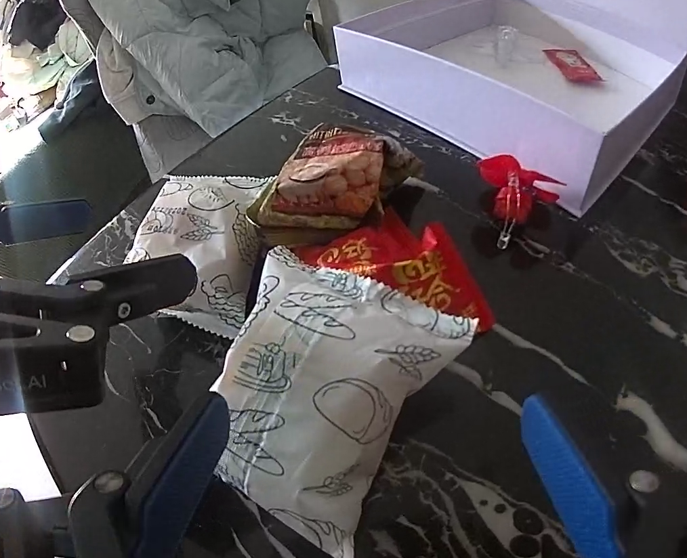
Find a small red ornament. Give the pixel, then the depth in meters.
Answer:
(515, 191), 0.200 meters

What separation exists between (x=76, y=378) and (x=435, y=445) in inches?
5.25

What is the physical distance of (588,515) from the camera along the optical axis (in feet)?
0.215

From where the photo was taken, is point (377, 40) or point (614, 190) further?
point (377, 40)

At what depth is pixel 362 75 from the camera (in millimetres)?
297

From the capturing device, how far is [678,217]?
0.662ft

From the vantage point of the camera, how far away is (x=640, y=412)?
0.475 ft

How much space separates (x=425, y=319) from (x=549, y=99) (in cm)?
24.9

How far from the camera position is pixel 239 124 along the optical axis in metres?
0.325

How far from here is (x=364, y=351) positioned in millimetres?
130

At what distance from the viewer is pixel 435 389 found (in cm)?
17.2

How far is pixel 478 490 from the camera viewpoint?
0.471 feet

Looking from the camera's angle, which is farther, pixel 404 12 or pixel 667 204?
pixel 404 12

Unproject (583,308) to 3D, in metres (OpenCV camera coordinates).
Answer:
(0.117, 0.015, 0.181)

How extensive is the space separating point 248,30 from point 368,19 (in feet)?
1.854

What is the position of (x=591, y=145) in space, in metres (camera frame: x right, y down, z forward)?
(0.125, -0.069, 0.177)

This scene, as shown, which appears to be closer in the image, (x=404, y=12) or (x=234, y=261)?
(x=234, y=261)

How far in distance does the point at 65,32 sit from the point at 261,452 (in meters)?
2.087
